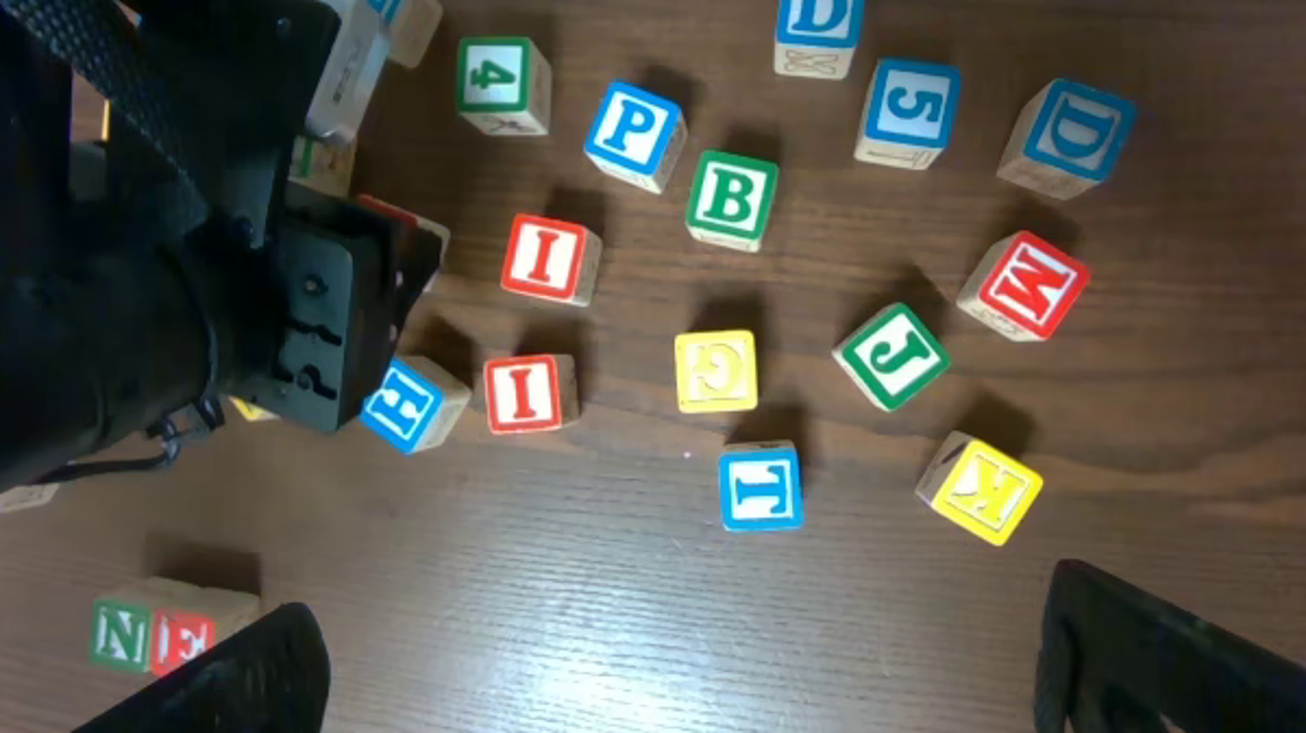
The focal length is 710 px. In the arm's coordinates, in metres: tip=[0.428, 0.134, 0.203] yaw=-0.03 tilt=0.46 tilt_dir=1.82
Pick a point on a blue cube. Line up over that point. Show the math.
Blue cube: at (758, 466)
Spot straight below the gripper: (726, 482)
Offset right in the image ≈ 0.012 m
Offset up in the image ≈ 0.006 m
Image right, in the arm's axes = (cos(yaw), sin(yaw)) = (cos(-0.03), sin(-0.03)) = (1.000, -0.030)
Image up, in the arm's axes = (-sin(yaw), cos(yaw)) = (0.030, 1.000)
Move = offset right · image right + offset up · image up = 0.012 · (1.000, -0.030) + 0.006 · (0.030, 1.000) = (0.012, 0.006) m
New position = tip + move = (0.428, 0.134) + (0.012, 0.006) = (0.440, 0.140) m
Distance to move = √(0.012² + 0.006²) = 0.013 m
Lined up already (within 0.02 m)? 0.013 < 0.02, so yes
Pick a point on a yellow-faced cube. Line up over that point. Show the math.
Yellow-faced cube: at (715, 355)
Spot straight below the gripper: (726, 482)
Offset right in the image ≈ -0.005 m
Offset up in the image ≈ 0.049 m
Image right, in the arm's axes = (cos(yaw), sin(yaw)) = (cos(-0.03), sin(-0.03)) = (1.000, -0.030)
Image up, in the arm's axes = (-sin(yaw), cos(yaw)) = (0.030, 1.000)
Move = offset right · image right + offset up · image up = -0.005 · (1.000, -0.030) + 0.049 · (0.030, 1.000) = (-0.004, 0.049) m
New position = tip + move = (0.428, 0.134) + (-0.004, 0.049) = (0.424, 0.183) m
Distance to move = √((-0.004)² + 0.049²) = 0.049 m
Lined up already (within 0.02 m)? 0.049 ≥ 0.02, so no
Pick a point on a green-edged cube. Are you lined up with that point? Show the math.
Green-edged cube: at (893, 357)
Spot straight below the gripper: (726, 482)
Offset right in the image ≈ 0.061 m
Offset up in the image ≈ 0.048 m
Image right, in the arm's axes = (cos(yaw), sin(yaw)) = (cos(-0.03), sin(-0.03)) = (1.000, -0.030)
Image up, in the arm's axes = (-sin(yaw), cos(yaw)) = (0.030, 1.000)
Move = offset right · image right + offset up · image up = 0.061 · (1.000, -0.030) + 0.048 · (0.030, 1.000) = (0.062, 0.046) m
New position = tip + move = (0.428, 0.134) + (0.062, 0.046) = (0.490, 0.180) m
Distance to move = √(0.062² + 0.046²) = 0.077 m
Lined up (within 0.02 m)? 0.077 ≥ 0.02, so no
